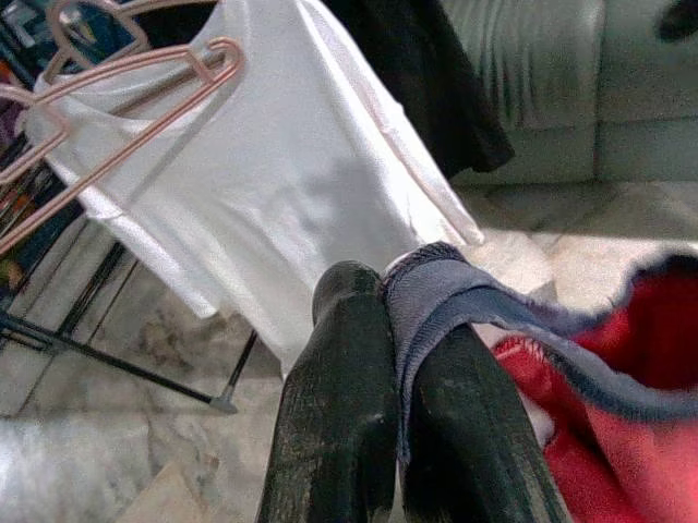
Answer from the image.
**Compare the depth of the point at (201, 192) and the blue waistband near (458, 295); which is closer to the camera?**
Pretty sure it's the blue waistband near (458, 295).

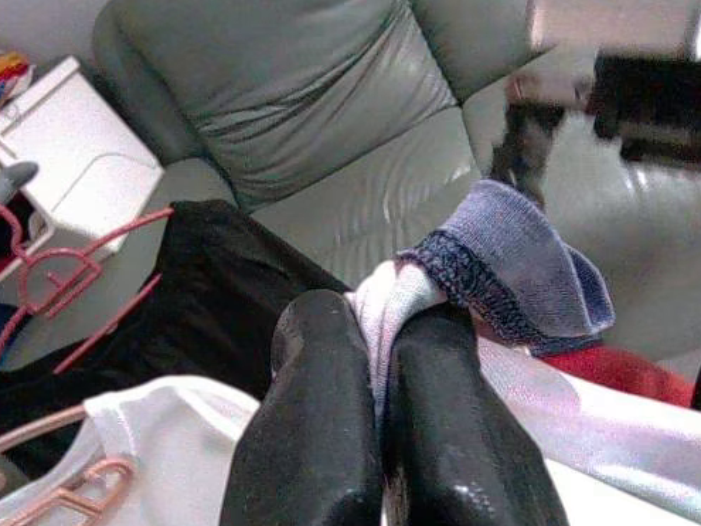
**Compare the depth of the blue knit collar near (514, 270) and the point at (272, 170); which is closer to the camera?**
Pretty sure it's the blue knit collar near (514, 270).

